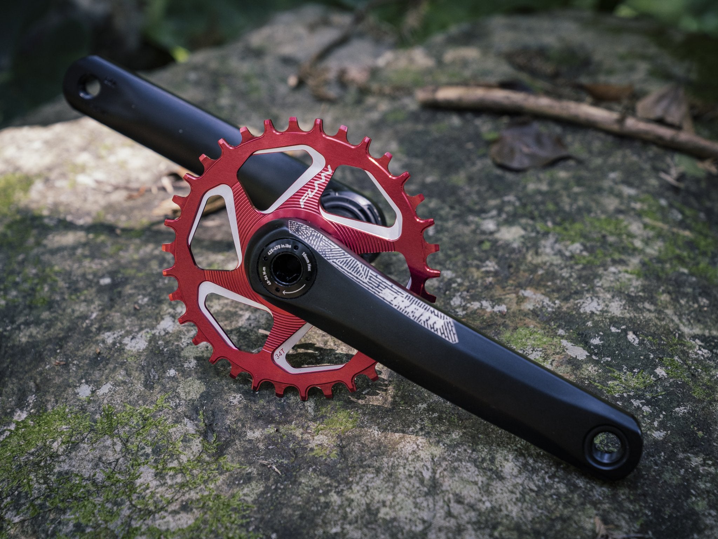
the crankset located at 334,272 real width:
12.4 cm
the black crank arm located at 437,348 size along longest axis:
20.5 cm
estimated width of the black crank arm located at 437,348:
3.4 cm
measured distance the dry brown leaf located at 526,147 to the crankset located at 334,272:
25.8 cm
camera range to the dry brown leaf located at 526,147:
62.7 cm
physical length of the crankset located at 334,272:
33.0 cm
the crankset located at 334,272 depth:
42.1 cm
